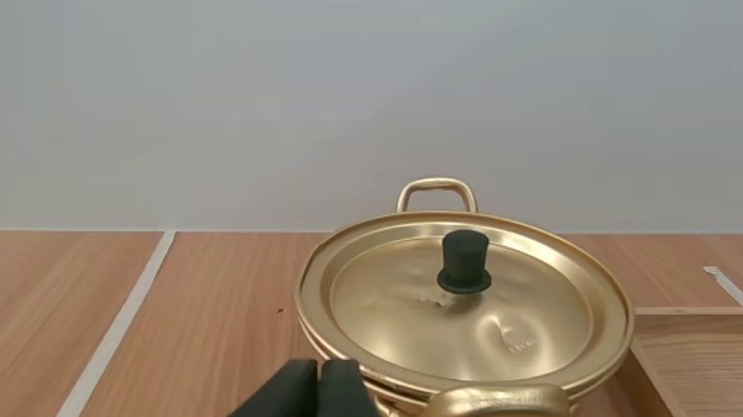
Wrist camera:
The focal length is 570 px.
the black knob span across (centimetres): 2.0
the black knob longest visible dimension (centimetres): 3.3
which farther the black knob vs the table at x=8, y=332: table
